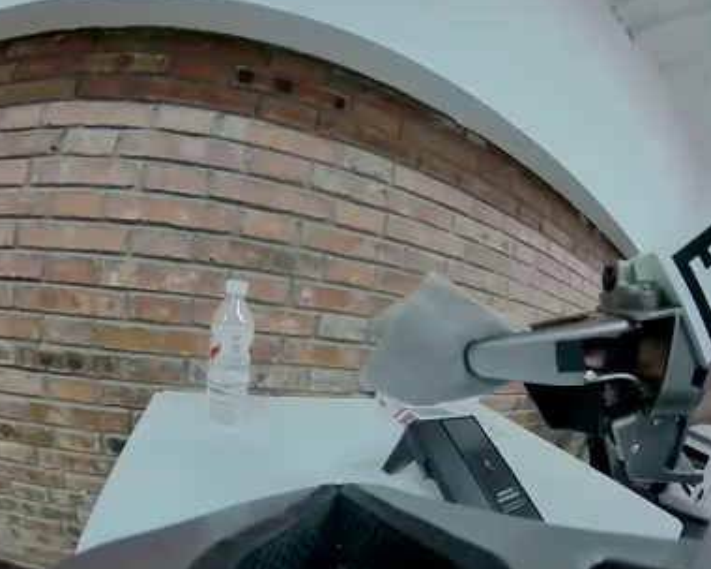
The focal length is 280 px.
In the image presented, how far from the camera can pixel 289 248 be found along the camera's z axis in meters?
0.544

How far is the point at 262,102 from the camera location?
20.18 inches

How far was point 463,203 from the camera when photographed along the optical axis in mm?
711

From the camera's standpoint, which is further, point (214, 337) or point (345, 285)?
point (345, 285)

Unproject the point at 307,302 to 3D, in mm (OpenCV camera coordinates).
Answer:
(-95, 34, 562)

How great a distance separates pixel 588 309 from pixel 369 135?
3.688 feet

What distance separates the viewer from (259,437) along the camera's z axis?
0.374 meters

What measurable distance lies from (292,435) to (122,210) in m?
0.497

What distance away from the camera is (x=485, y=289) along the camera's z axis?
759 mm

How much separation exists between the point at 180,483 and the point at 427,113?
853 mm

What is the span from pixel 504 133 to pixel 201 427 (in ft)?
2.894

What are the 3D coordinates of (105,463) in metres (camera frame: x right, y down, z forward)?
(-0.529, 0.350, 0.385)

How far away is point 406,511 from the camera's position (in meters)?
0.069

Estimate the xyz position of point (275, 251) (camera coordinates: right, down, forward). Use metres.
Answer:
(-0.150, -0.065, 0.534)

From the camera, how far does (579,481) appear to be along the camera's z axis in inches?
14.00

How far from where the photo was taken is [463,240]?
71.7cm

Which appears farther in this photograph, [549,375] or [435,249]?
[435,249]

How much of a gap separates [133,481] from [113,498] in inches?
1.33

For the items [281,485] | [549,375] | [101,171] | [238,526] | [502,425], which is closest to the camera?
[238,526]

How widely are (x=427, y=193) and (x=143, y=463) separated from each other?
0.736m

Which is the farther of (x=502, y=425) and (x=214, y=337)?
(x=502, y=425)

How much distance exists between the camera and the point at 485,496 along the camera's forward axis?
238mm

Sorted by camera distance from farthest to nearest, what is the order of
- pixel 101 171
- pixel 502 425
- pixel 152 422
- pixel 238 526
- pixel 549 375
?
pixel 502 425 → pixel 101 171 → pixel 152 422 → pixel 549 375 → pixel 238 526
